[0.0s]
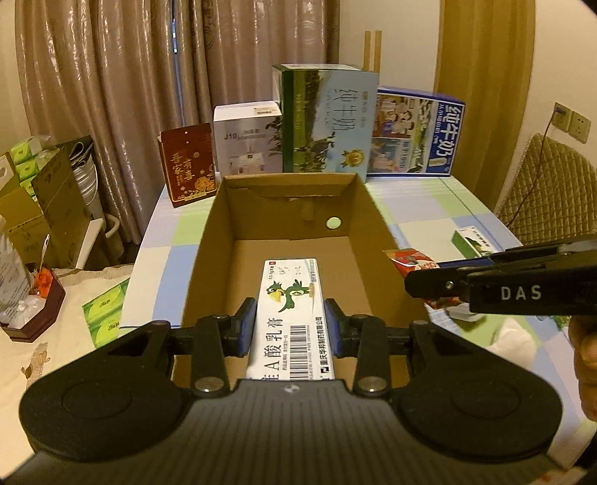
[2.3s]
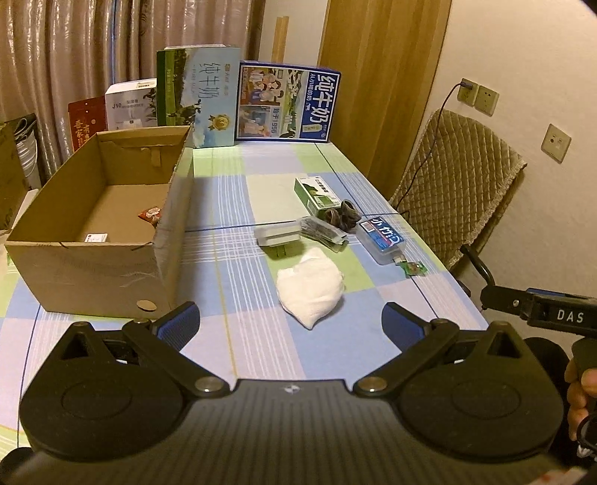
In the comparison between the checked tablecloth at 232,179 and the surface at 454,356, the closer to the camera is the surface at 454,356.
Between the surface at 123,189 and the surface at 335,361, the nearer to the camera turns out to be the surface at 335,361.
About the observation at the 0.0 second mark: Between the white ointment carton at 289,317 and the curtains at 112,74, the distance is 1534 mm.
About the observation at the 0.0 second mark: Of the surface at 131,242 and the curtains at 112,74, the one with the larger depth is the surface at 131,242.
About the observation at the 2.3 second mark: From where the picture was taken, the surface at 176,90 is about 562 mm away.
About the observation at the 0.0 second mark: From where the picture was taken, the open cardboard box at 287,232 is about 484 mm away.
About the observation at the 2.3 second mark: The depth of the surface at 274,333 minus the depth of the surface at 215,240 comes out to -115 mm.
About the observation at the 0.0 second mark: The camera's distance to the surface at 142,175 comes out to 1420 mm.
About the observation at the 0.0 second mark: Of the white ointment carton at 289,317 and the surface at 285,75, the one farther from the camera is the surface at 285,75.
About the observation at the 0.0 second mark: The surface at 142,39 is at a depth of 964 mm.
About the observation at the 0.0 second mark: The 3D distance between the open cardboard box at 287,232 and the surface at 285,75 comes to 291 mm.
